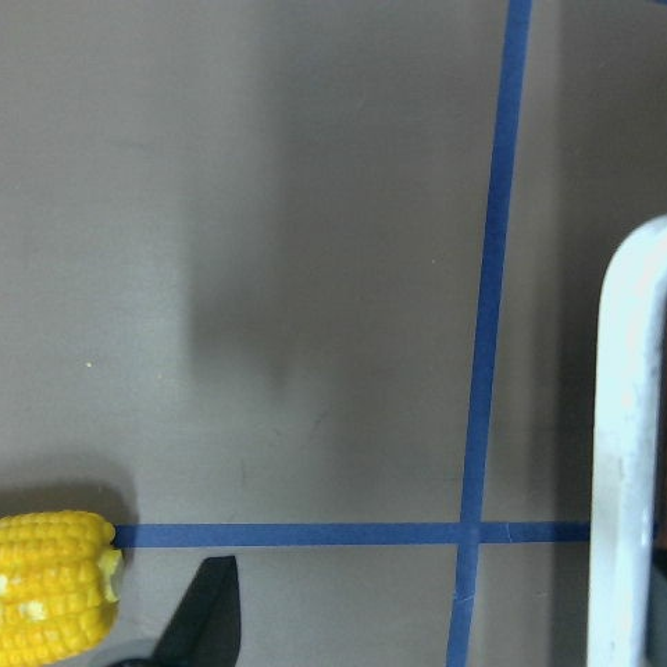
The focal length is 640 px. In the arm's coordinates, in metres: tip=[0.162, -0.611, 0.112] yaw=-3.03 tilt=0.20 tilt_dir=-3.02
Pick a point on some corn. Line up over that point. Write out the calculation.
Corn: pixel (22, 587)
Going straight down, the gripper lands at: (356, 442)
Gap right in the image ≈ -0.119 m
Gap up in the image ≈ -0.027 m
Image right, in the arm's axes = (cos(yaw), sin(yaw)) = (cos(-3.03), sin(-3.03)) = (-0.994, -0.111)
Image up, in the arm's axes = (-sin(yaw), cos(yaw)) = (0.111, -0.994)
Move = gap right * image right + gap up * image up = -0.119 * (-0.994, -0.111) + (-0.027) * (0.111, -0.994) = (0.115, 0.040) m
New position = tip + move = (0.162, -0.611) + (0.115, 0.040) = (0.277, -0.571) m
Length of the move = sqrt(0.115^2 + 0.040^2) = 0.122 m
Already lined up (within 0.02 m)? 0.122 >= 0.02, so no
